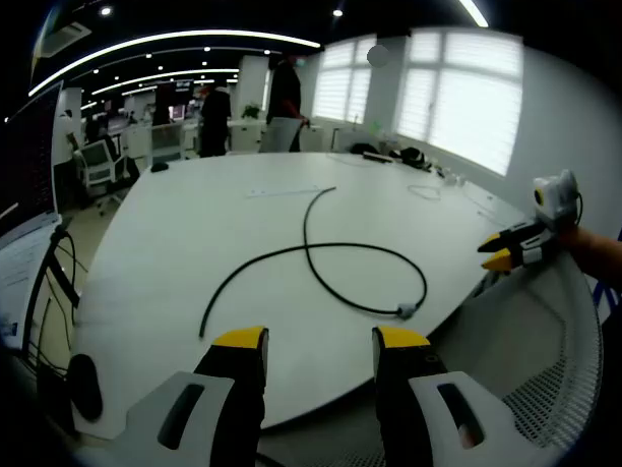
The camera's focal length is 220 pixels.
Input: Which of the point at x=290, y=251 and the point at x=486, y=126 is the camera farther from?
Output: the point at x=486, y=126
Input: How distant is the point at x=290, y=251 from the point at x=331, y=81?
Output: ~4.5 m
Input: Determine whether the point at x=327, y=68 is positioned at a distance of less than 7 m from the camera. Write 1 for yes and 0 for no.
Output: 1
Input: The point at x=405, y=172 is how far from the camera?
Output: ~0.9 m
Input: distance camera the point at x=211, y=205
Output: ~0.5 m
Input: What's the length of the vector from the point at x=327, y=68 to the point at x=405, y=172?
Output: ~4.2 m
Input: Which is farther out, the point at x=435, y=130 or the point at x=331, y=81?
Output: the point at x=331, y=81
